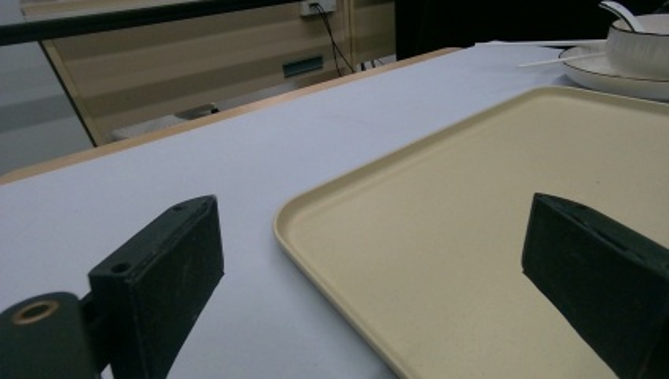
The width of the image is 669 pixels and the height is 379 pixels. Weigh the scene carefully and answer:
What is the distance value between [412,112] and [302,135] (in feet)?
0.43

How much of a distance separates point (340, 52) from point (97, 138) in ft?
3.40

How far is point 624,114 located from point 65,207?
0.53m

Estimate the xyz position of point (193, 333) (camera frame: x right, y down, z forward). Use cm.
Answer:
(-7.2, 7.4, 17.4)

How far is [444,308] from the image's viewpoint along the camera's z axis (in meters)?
0.17

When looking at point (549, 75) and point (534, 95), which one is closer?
point (534, 95)

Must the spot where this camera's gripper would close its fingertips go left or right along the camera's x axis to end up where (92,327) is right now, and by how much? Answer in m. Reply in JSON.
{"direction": "left", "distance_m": 0.050}

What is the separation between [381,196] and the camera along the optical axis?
25.8 cm

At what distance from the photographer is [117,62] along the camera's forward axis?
44.81 inches

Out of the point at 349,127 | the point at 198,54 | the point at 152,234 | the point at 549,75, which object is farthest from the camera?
the point at 198,54

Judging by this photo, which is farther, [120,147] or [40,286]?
[120,147]

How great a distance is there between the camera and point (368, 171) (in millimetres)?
278

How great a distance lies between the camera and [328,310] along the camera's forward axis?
0.18 metres

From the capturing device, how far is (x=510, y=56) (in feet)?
1.85

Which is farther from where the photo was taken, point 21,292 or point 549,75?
point 549,75

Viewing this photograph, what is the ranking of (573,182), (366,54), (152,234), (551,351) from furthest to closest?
(366,54)
(573,182)
(551,351)
(152,234)

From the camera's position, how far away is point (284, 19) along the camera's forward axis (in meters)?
1.37

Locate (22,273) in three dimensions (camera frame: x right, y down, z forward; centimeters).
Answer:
(-20.4, 5.5, 22.2)

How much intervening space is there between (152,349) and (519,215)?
227 mm

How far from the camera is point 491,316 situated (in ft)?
0.55

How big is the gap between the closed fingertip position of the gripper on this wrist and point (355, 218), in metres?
0.13

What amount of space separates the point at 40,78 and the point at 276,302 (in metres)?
1.23

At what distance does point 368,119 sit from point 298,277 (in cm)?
23.7

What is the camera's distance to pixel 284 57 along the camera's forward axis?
1.44m

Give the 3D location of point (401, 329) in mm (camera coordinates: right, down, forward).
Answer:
(32, 68, 165)

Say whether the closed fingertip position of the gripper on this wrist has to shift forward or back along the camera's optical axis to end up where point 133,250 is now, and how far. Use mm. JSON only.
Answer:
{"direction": "back", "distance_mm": 48}

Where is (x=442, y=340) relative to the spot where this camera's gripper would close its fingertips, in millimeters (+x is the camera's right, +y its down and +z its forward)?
(41, 63, 45)
